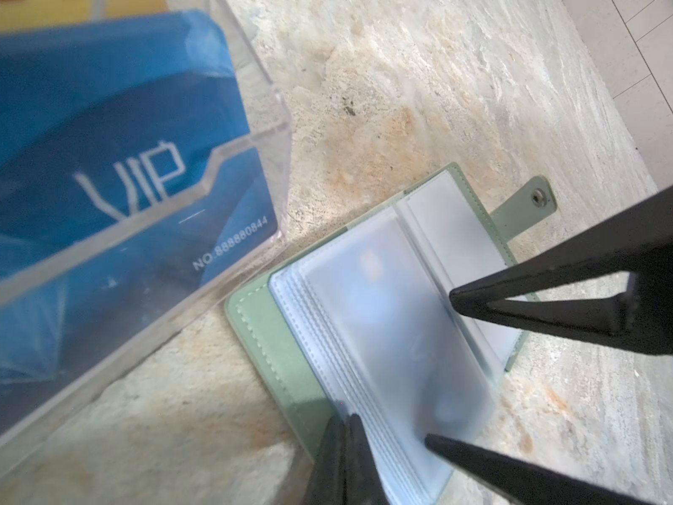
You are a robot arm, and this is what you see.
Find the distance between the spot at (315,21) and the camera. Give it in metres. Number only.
0.168

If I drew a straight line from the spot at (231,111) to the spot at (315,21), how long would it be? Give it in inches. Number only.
5.1

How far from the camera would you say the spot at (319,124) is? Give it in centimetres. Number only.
14.3

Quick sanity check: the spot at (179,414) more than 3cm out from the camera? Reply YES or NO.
YES

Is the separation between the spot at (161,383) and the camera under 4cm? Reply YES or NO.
NO

